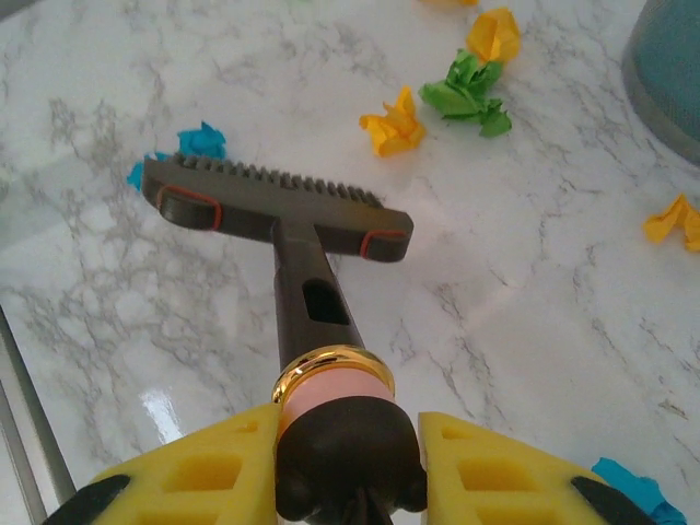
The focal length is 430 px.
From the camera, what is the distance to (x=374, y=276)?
0.300 meters

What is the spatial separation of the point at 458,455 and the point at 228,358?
0.793 ft

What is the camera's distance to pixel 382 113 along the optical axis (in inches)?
14.09

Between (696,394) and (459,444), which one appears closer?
(459,444)

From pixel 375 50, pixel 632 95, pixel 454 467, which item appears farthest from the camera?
pixel 375 50

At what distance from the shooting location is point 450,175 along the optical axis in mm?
325

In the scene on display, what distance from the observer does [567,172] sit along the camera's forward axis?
314 mm

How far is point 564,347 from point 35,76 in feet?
1.769

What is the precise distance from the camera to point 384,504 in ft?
0.254

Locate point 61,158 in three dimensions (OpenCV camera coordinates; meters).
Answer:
(-0.258, -0.097, 0.382)

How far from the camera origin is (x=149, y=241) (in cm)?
33.4

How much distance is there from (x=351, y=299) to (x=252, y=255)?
3.26 inches

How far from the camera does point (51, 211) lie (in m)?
0.358

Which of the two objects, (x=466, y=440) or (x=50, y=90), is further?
(x=50, y=90)

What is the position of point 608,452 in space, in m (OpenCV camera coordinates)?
(0.146, 0.105, 0.240)

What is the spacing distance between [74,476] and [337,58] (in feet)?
1.248

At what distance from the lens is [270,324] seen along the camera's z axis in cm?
29.5
